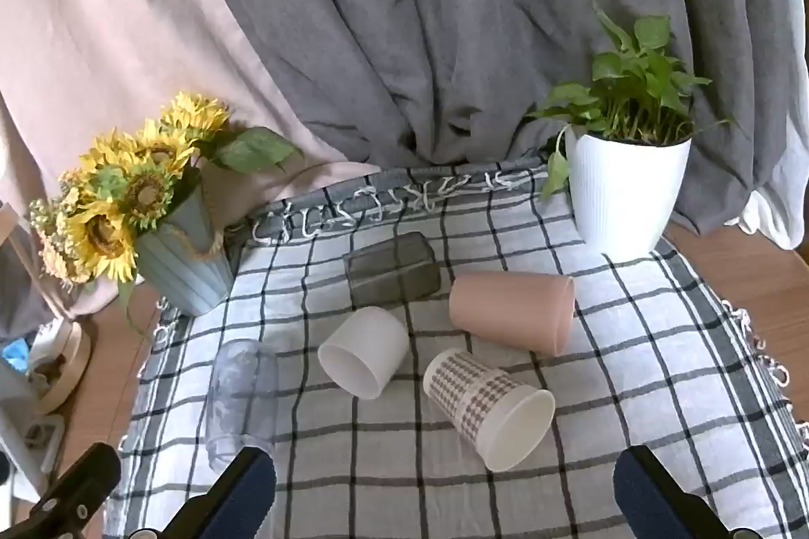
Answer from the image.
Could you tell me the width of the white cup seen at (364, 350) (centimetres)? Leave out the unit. 6.3
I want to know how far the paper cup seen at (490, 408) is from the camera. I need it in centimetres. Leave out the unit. 29.4
